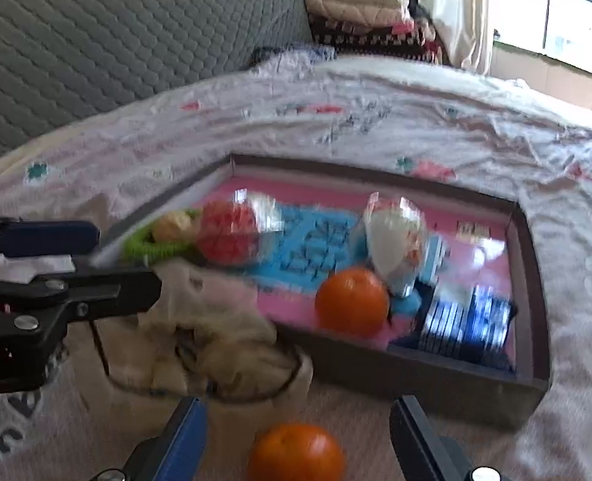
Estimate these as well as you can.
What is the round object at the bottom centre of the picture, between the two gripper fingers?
An orange citrus fruit
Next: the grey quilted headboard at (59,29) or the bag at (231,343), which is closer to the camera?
bag
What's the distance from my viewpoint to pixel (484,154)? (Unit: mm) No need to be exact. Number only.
499
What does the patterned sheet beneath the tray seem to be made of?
Fabric
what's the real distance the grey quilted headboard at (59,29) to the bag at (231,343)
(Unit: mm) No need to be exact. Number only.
891
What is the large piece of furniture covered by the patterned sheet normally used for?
Sleeping or resting
